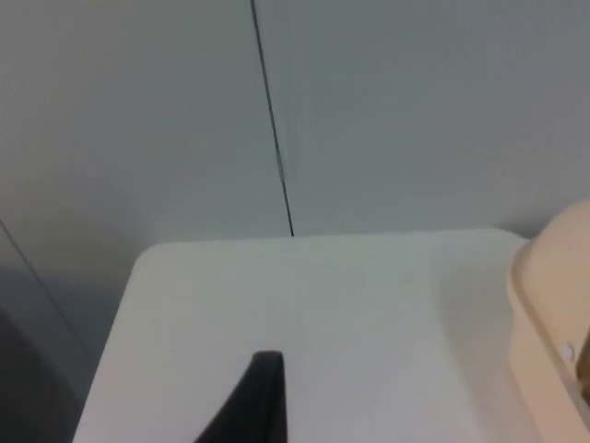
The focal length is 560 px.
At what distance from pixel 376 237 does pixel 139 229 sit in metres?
0.32

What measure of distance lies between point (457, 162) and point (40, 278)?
0.63 m

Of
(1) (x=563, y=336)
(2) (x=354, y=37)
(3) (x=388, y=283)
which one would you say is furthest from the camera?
(3) (x=388, y=283)

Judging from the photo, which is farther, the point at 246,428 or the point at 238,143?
the point at 238,143

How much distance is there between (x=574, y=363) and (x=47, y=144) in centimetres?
60.3

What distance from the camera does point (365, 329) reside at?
0.64 meters

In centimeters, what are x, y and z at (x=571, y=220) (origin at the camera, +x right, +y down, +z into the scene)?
(21.9, -0.9, 45.8)

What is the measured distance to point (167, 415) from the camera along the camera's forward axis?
1.920 feet

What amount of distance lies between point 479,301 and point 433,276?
62 mm

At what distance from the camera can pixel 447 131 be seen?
642 mm

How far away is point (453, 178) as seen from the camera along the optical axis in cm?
68.9

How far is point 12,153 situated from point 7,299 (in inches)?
12.22

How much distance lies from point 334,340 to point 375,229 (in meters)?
0.18

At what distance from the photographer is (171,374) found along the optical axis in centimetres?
62.3

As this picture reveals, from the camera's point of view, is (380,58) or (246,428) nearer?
(246,428)

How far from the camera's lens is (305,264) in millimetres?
729

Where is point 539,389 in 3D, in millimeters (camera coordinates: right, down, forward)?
(209, 137, 495)

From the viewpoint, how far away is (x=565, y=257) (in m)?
0.45

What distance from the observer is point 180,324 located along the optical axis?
0.68 meters

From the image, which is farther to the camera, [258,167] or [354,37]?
[258,167]

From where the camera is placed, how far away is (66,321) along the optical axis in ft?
3.09

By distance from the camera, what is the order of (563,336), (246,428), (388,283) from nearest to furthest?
(246,428)
(563,336)
(388,283)

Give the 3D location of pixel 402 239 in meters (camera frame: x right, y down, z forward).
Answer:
(0.137, 0.010, 0.746)
